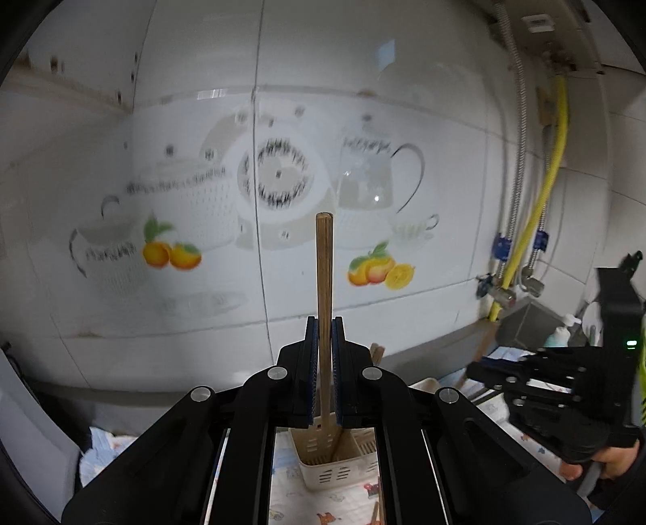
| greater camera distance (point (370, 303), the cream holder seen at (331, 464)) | Point (370, 303). |
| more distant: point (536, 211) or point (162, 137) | Point (536, 211). |
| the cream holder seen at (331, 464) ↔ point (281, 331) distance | 169mm. |
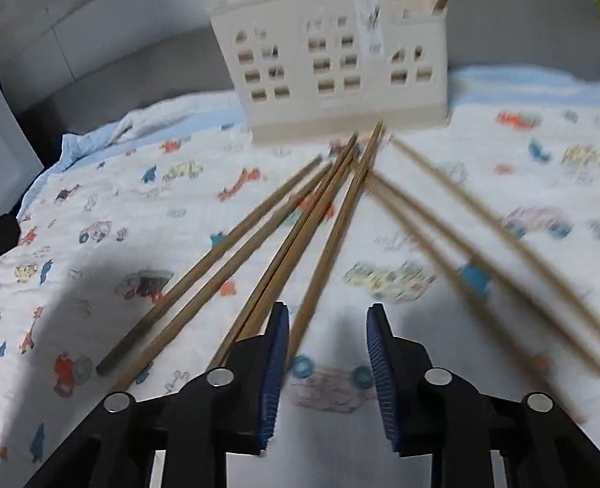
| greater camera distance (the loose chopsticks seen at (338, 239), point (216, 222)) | Point (216, 222). |
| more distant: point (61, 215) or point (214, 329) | Point (61, 215). |
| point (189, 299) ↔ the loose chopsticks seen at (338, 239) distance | 105mm. |
